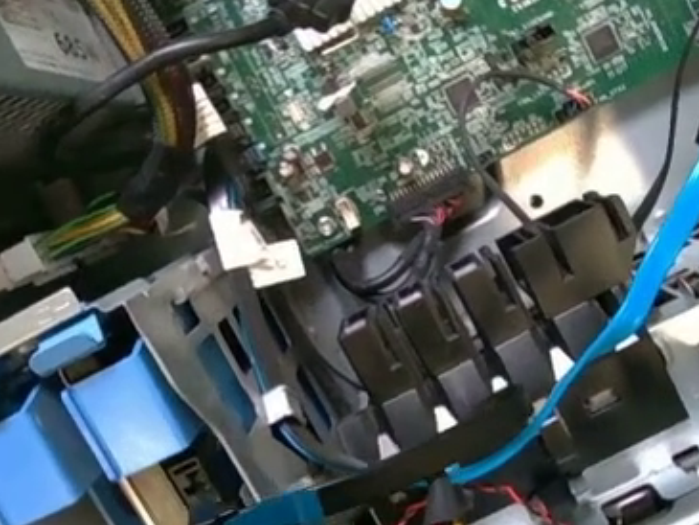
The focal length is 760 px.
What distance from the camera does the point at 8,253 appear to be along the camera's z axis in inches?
9.17

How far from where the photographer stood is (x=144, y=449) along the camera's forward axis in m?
0.18

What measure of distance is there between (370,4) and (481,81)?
0.05 meters

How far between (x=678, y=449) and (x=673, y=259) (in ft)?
0.26

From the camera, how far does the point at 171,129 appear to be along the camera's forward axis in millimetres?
236

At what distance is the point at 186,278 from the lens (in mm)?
228

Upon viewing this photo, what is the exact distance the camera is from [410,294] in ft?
0.82

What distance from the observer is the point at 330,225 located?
0.31 m

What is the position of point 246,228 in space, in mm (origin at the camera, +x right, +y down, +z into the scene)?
(-35, -11, 258)

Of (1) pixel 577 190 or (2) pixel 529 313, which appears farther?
(1) pixel 577 190

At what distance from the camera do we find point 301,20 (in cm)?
24.0

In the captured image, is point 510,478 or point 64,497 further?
point 510,478

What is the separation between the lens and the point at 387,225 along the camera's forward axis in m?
0.32

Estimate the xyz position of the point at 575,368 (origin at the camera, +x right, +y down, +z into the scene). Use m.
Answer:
(0.060, 0.028, 0.200)

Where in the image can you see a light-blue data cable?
(650, 278)

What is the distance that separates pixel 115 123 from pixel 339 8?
0.10 meters

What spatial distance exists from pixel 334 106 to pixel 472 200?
71 millimetres

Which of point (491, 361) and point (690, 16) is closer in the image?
point (491, 361)
